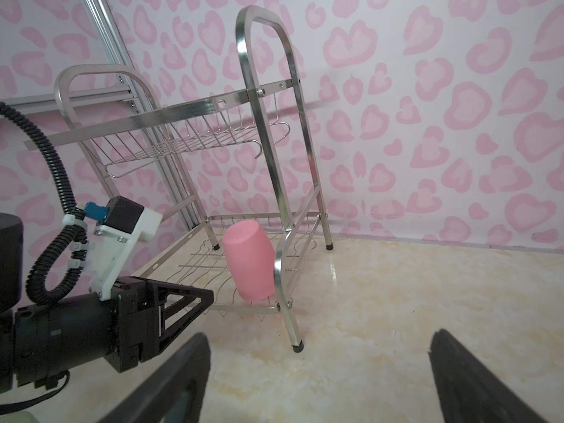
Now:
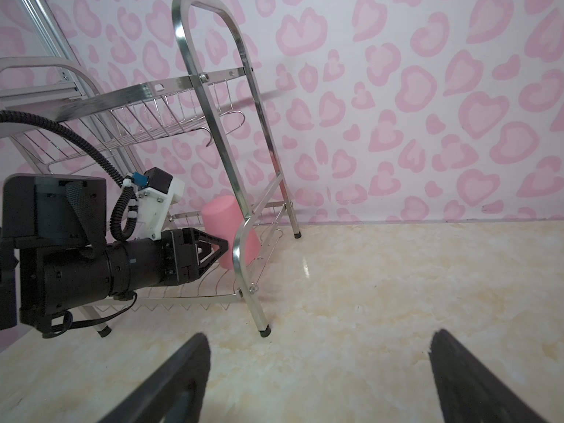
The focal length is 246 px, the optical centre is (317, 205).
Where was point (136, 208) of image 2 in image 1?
moved
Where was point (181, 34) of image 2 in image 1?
[243, 50]
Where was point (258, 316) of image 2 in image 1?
[292, 331]
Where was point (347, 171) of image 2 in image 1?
[385, 186]
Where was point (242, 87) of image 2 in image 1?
[285, 97]
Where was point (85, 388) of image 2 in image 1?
[124, 381]
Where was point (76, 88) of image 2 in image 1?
[129, 91]
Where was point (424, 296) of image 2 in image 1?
[468, 329]
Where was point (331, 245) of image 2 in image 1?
[365, 261]
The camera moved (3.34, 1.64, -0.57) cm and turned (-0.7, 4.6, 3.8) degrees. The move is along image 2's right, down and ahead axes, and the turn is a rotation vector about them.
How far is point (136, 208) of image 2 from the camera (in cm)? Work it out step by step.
Same point in image 1: it moved, so can't triangulate
Depth by eye ~ 31.0 cm
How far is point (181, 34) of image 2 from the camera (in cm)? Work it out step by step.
Same point in image 1: (243, 50)
Lens distortion: small, but non-square pixels can throw off triangulation
Depth by eye ~ 26.0 cm
